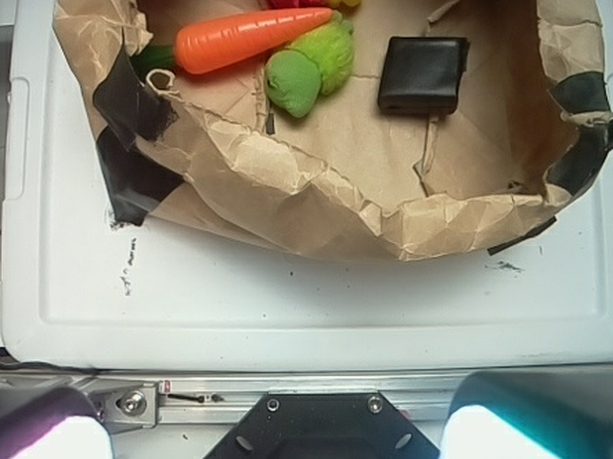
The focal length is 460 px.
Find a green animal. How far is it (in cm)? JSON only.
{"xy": [314, 65], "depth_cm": 26.7}
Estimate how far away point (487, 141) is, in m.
0.276
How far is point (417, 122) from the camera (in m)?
0.281
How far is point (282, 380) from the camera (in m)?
0.277
